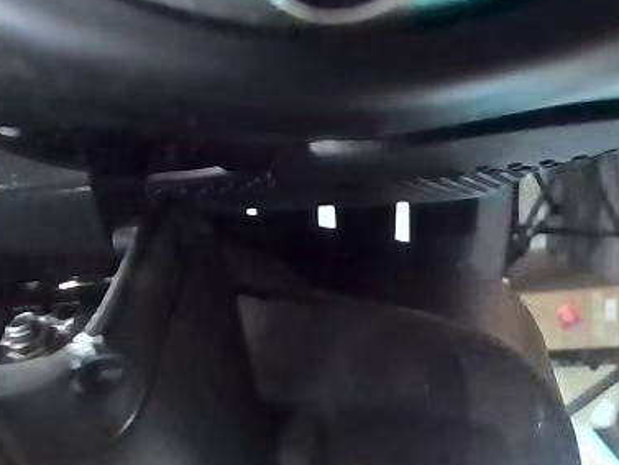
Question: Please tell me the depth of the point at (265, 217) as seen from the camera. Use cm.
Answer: 11.6

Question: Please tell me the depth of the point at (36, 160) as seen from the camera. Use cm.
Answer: 7.0

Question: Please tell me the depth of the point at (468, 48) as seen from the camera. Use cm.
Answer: 6.7

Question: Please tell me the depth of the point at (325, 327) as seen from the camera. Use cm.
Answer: 11.3

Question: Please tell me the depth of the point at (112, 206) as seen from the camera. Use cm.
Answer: 7.3

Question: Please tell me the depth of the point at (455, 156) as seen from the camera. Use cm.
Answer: 8.5

